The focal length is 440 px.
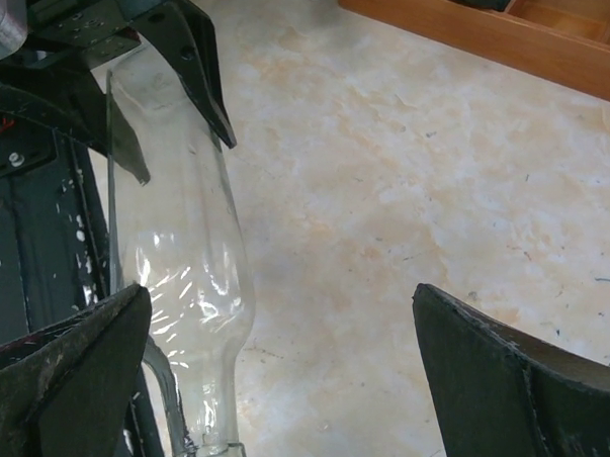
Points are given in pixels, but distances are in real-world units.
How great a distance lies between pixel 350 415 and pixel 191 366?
7.08 inches

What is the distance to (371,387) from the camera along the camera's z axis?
1.060ft

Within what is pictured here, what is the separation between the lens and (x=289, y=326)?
1.144ft

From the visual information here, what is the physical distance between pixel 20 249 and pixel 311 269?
27.3 cm

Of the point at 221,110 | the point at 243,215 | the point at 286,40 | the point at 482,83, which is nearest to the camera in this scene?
the point at 221,110

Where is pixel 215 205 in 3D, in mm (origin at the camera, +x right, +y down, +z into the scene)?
(-44, -11, 214)

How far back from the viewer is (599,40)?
40.4 centimetres

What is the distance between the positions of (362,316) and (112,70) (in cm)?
24.8

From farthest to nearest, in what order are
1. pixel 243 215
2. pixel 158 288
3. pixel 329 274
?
1. pixel 243 215
2. pixel 329 274
3. pixel 158 288

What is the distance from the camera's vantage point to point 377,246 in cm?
36.9

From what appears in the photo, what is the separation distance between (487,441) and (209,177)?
17.4cm

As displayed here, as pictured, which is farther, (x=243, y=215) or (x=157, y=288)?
(x=243, y=215)

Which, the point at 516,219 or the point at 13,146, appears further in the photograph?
the point at 13,146

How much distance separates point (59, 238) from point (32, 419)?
0.371 m

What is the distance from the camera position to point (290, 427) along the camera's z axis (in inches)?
12.50

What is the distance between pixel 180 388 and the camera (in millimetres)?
173

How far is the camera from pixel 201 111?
250 millimetres

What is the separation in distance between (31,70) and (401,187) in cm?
28.6

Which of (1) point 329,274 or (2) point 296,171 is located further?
(2) point 296,171

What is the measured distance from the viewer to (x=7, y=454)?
71 millimetres

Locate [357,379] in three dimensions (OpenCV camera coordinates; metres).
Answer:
(0.039, 0.113, 0.327)

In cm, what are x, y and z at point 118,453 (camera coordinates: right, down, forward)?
(-14.0, 16.9, 32.0)

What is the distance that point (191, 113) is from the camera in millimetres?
247
